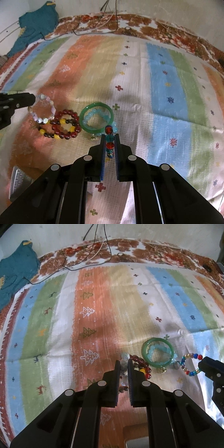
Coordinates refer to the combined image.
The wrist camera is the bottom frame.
**Question:** Report the point-to-point distance between the spot at (73, 377) and the spot at (128, 248). Use mm.
**Answer:** 729

**Question:** farther from camera: the spot at (73, 377) than the spot at (123, 271)? Reply YES or NO.
**Answer:** NO

**Question:** 1000 mm: is the spot at (128, 248) farther than that from the camera? Reply YES or NO.
**Answer:** NO

**Question:** For the spot at (191, 377) and the spot at (209, 350), whose distance to the camera is larger?
**Answer:** spot at (209, 350)

